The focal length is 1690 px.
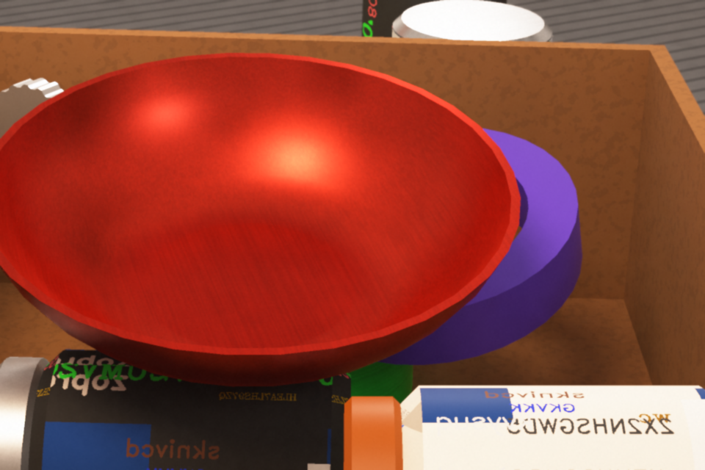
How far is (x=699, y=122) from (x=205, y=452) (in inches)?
9.32

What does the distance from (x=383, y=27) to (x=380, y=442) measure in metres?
0.449

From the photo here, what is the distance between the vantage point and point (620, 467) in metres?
0.423

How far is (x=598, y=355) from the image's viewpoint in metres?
0.712

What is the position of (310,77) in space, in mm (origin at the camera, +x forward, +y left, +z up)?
(612, 15, 57)

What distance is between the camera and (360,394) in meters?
0.630

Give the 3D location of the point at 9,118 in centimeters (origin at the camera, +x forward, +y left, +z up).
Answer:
(66.0, 13.4, 4.5)

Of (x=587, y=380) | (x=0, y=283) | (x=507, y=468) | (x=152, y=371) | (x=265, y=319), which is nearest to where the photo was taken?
(x=507, y=468)

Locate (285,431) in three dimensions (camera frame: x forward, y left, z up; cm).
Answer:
(51.8, 2.1, -6.0)

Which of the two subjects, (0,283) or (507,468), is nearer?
(507,468)

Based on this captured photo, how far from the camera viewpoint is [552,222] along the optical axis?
60.8cm

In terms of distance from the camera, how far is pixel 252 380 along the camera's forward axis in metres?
0.489

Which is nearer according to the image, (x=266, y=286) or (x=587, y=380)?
(x=266, y=286)

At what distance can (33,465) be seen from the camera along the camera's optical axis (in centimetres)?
51.7

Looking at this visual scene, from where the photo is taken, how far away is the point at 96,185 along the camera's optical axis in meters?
0.587

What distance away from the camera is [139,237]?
58.4cm

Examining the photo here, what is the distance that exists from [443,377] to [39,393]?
0.210 metres

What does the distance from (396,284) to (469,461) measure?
149 mm

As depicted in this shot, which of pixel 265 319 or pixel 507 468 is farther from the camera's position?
pixel 265 319

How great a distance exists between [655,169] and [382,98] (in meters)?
0.147

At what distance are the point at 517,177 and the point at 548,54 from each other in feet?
0.334

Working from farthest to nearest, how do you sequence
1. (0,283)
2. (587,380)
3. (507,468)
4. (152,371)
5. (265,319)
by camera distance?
(0,283) → (587,380) → (265,319) → (152,371) → (507,468)

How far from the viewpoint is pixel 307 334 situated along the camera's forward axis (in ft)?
1.790
